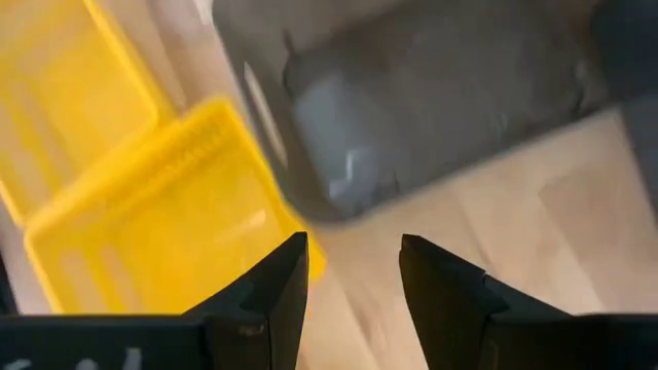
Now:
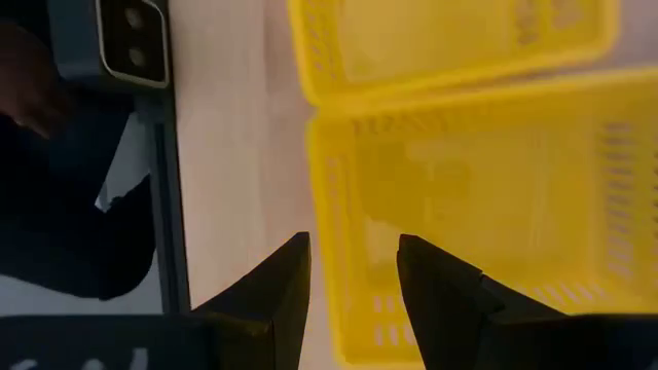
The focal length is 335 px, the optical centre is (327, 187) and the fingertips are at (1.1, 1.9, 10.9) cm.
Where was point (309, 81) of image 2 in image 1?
[14, 207]
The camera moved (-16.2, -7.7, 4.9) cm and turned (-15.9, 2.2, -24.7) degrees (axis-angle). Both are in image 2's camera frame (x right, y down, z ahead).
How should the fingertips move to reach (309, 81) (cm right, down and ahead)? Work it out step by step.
Same point in image 1: (14, 207)
Lens distortion: small
With the camera's turn undone = (14, 207) rotated by (15.9, -2.2, 24.7) degrees = (6, -40)
Shift in x = 6 - 309 = -303 px
Pixels from centre = 6 - 327 = -321 px
Depth = (focal length × move right - pixels from centre × move ahead) / shift = (335 × (-16.2) - (-321) × 4.9) / (-303) = (-5427 - (-1572.9)) / (-303) = -3854.1 / (-303) = 12.7 cm
Right of the camera = (x - centre x) × depth / focal length = (309 - 327) × 12.7 / 335 = -0.7 cm
Down from the camera = (y - centre y) × depth / focal length = (81 - 187) × 12.7 / 335 = -4.0 cm
From the fingertips = (right, down, depth) - fingertips = (-0.7, -4.0, 12.7) - (1.1, 1.9, 10.9) = (-1.8, -5.9, 1.8) cm
Would closing now pinch that exact spot? no
